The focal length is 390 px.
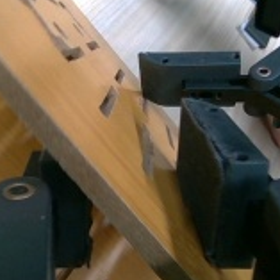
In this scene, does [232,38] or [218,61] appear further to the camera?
[232,38]

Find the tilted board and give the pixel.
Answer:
(20, 48)

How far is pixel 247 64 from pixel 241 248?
0.210 meters

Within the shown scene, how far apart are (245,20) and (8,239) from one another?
28.0cm

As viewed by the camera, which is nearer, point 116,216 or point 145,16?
point 116,216

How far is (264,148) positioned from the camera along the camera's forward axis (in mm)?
246

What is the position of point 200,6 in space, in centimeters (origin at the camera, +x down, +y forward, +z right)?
(-9.5, 27.2, 4.3)

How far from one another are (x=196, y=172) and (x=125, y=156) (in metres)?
0.018

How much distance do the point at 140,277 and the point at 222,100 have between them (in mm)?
78

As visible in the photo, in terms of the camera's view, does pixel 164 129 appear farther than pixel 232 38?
No

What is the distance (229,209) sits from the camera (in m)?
0.079

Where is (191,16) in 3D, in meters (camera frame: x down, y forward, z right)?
(-0.084, 0.262, 0.035)

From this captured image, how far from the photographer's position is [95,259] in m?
0.150

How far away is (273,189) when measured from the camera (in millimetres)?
76

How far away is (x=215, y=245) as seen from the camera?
82 mm

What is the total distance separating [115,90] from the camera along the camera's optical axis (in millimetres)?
124

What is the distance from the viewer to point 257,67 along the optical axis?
0.150 metres

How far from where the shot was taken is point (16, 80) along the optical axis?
73 millimetres
